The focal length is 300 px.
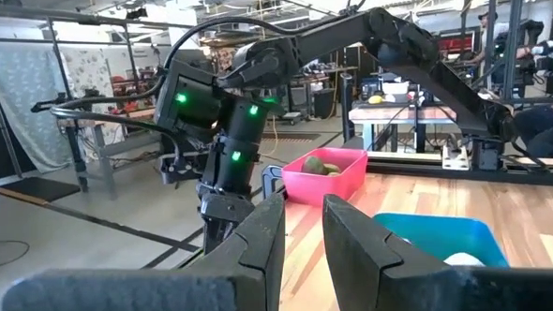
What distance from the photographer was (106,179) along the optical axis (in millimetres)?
3390

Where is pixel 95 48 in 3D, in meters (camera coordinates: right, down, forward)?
(-2.439, -1.443, 4.071)

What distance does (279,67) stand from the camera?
0.367m

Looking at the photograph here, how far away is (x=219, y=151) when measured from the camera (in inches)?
14.17

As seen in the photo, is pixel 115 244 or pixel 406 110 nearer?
pixel 406 110

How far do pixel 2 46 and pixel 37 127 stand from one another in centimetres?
101.4

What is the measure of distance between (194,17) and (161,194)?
10.953 feet

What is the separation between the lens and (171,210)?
2823 mm

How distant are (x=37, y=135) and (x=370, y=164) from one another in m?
4.610

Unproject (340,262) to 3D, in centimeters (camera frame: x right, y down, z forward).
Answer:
(1.8, 2.9, 8.2)

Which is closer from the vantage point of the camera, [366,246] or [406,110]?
[366,246]

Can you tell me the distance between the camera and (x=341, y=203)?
0.317 feet

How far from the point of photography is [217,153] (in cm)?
36.1

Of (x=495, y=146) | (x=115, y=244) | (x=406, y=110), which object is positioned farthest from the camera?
(x=115, y=244)

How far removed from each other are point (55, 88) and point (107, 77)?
2.077 ft

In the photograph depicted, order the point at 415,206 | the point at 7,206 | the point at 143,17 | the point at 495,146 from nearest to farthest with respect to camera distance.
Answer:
the point at 415,206 → the point at 495,146 → the point at 7,206 → the point at 143,17

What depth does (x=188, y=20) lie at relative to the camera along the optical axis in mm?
5097

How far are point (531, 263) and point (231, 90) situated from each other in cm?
42.0

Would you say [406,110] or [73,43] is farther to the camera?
[73,43]

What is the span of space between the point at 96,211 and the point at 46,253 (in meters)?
0.734

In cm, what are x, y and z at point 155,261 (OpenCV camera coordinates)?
(-80.7, 70.8, 201.1)

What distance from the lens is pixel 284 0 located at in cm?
452.8

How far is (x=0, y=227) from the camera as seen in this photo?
277.2cm
